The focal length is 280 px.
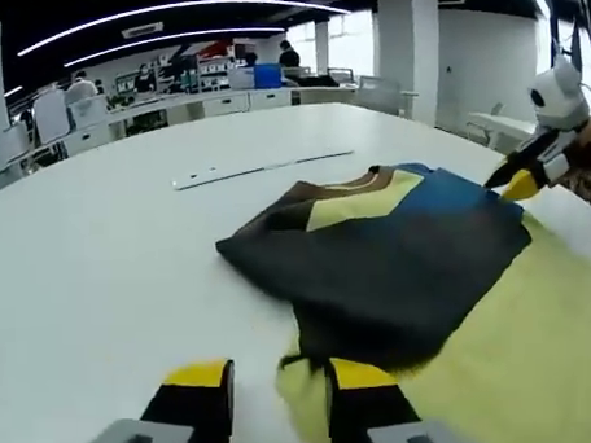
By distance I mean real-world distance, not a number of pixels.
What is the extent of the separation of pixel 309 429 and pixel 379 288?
0.313 ft

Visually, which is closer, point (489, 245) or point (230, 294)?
point (230, 294)

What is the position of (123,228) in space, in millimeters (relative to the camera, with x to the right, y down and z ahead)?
(-188, 4, 259)

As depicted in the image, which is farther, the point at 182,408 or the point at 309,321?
the point at 309,321

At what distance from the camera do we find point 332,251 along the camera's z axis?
0.20m

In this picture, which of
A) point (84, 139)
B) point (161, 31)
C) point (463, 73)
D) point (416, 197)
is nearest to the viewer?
point (416, 197)

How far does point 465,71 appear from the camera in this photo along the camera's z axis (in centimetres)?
333.7

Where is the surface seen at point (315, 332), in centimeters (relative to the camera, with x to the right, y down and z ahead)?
(1.2, 6.1, 14.2)

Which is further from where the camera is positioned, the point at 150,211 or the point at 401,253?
the point at 150,211

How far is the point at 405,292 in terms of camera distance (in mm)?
161

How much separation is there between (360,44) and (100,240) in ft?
18.63

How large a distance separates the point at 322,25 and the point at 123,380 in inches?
262.99

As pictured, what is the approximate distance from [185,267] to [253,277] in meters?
0.06

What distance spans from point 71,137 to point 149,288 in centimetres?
221.8

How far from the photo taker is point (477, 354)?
128 millimetres

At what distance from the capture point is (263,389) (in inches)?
4.81

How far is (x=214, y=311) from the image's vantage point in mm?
168

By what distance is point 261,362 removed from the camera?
136 mm

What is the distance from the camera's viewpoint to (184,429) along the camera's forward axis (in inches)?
2.09

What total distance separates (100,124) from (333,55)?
197.46 inches

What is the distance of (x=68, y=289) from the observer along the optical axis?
179 millimetres

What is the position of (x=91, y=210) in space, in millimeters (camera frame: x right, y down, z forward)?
(-282, -23, 305)

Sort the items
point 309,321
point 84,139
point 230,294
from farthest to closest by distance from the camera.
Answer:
point 84,139 > point 230,294 > point 309,321
